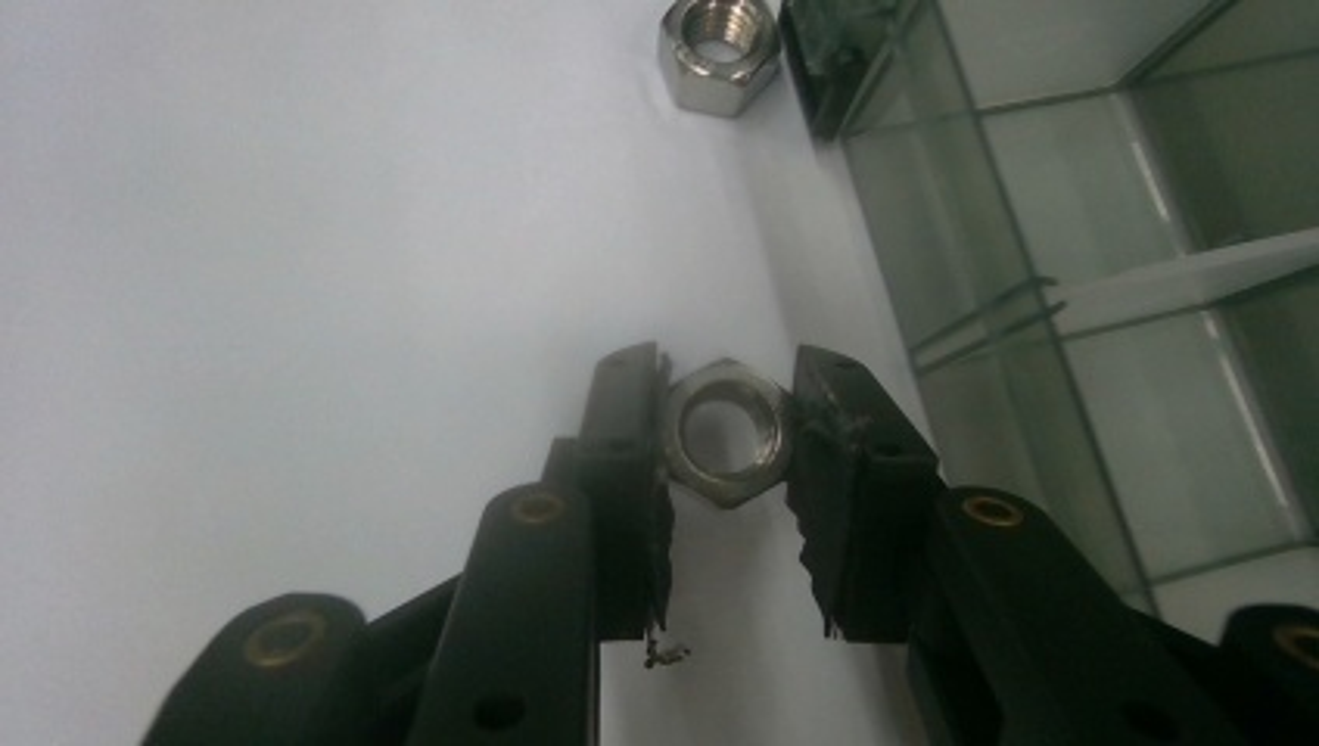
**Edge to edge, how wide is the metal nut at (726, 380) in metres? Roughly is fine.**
0.02 m.

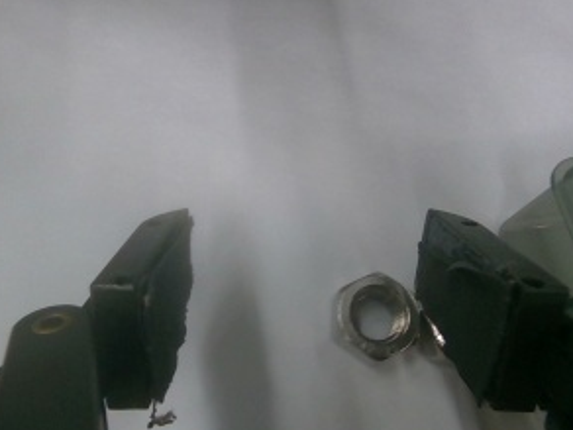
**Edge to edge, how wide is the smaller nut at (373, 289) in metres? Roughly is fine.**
0.02 m.

